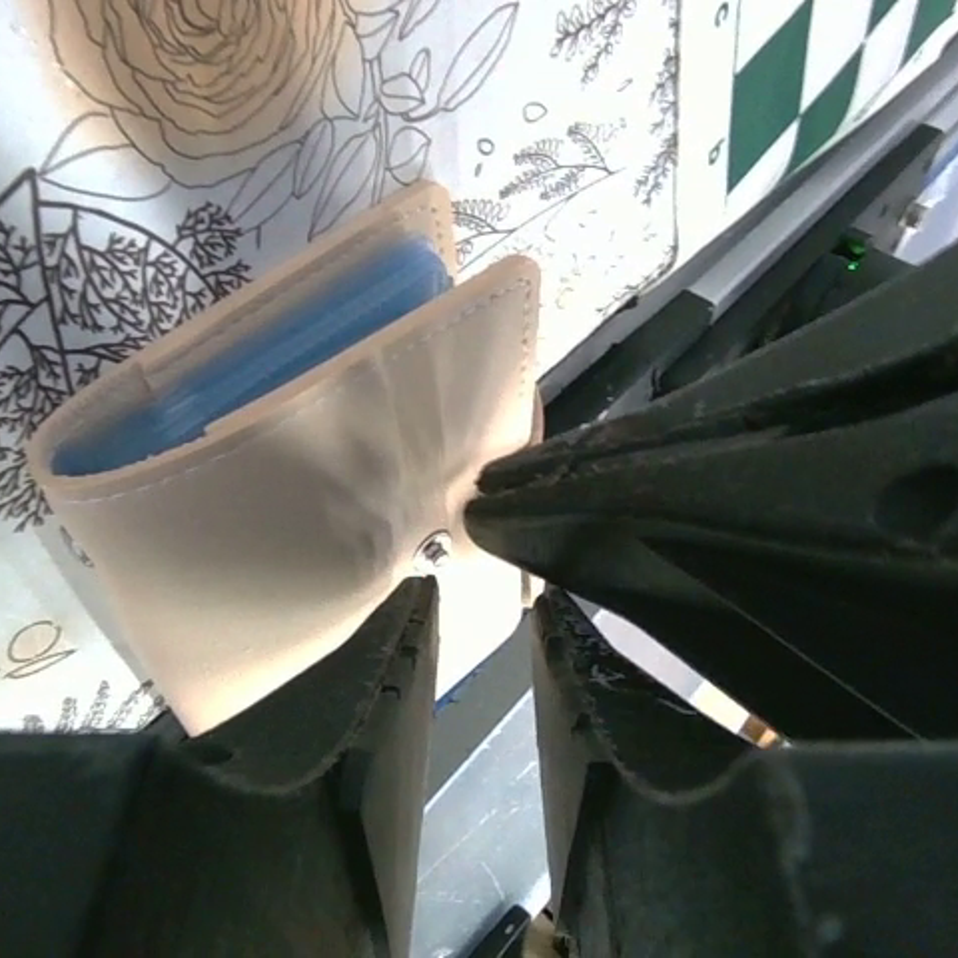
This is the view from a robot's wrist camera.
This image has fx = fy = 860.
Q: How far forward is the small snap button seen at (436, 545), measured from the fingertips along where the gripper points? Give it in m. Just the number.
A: 0.009
